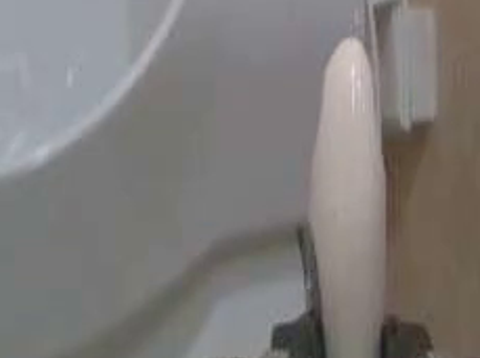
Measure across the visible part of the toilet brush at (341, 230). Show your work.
Actual size ~ 2.1 cm
Edge pixels: (309, 231), (384, 229)
Apparent size = sqrt((384 - 309)**2 + (231 - 229)**2) = 75 px
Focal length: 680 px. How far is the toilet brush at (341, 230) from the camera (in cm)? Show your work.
Distance = focal length * actual size / apparent size = 680 * 2.1 / 75 = 19.0 cm
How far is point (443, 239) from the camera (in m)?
0.72
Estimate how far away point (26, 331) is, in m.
0.24
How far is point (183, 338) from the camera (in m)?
0.30
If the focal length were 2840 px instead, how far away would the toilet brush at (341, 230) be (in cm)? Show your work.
Distance = focal length * actual size / apparent size = 2840 * 2.1 / 75 = 79.5 cm
